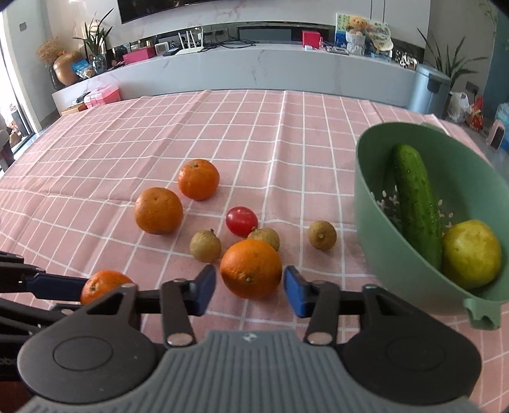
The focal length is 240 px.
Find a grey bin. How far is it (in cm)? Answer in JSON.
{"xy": [432, 85], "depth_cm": 87.3}
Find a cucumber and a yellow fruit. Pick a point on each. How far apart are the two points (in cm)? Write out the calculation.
Cucumber: pixel (421, 228), depth ≈ 15.5 cm
Yellow fruit: pixel (266, 234), depth ≈ 18.1 cm
Gap in the image plane ≈ 12.5 cm
Depth gap = 18.1 - 15.5 = 2.6 cm
Straight-line distance = √(gap in the image plane² + depth gap²) = √(12.5² + 2.6²) = 12.8 cm
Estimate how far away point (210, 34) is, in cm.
134.8
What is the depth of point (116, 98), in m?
1.52
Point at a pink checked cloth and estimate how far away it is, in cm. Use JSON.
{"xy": [282, 151], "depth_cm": 28.7}
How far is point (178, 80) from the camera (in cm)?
146.2
